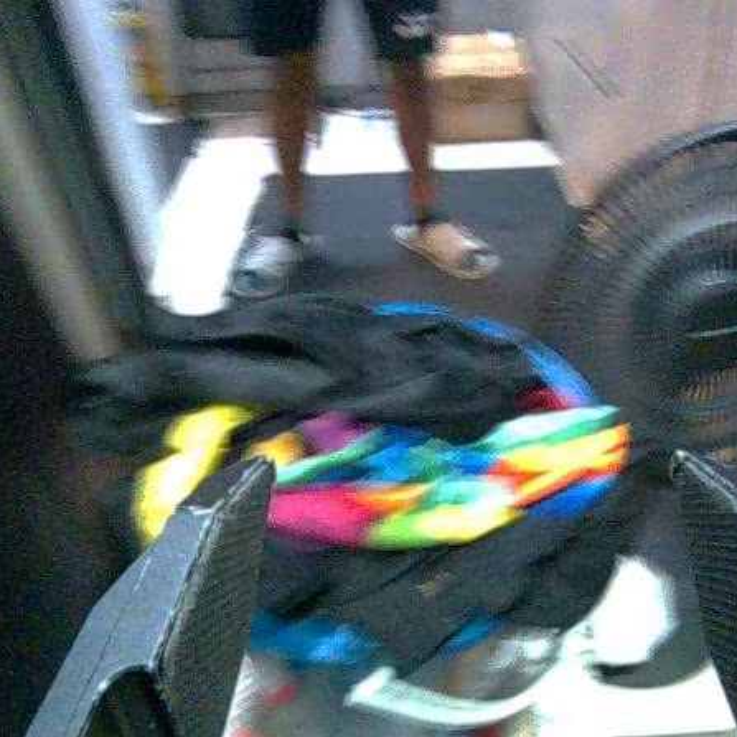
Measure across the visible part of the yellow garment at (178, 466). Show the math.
Actual size: about 8.4 cm
Opposite edges: (135, 528), (222, 406)
Size in pixels = sqrt((222 - 135)^2 + (528 - 406)^2) = 150 px
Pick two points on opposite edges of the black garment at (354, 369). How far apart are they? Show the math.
Actual size: about 30.3 cm
Opposite edges: (82, 381), (527, 362)
Size in pixels = sqrt((527 - 82)^2 + (381 - 362)^2) = 445 px
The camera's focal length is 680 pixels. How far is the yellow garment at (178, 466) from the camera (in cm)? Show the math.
Depth = focal length * actual size / size in pixels = 680 * 8.4 / 150 = 38.1 cm
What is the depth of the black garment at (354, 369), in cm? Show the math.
Depth = focal length * actual size / size in pixels = 680 * 30.3 / 445 = 46.3 cm
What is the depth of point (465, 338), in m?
0.511
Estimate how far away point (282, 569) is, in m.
0.351
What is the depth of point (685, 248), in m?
0.582
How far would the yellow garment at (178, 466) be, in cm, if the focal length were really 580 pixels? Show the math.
Depth = focal length * actual size / size in pixels = 580 * 8.4 / 150 = 32.5 cm
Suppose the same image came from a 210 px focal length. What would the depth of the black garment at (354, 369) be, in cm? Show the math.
Depth = focal length * actual size / size in pixels = 210 * 30.3 / 445 = 14.3 cm
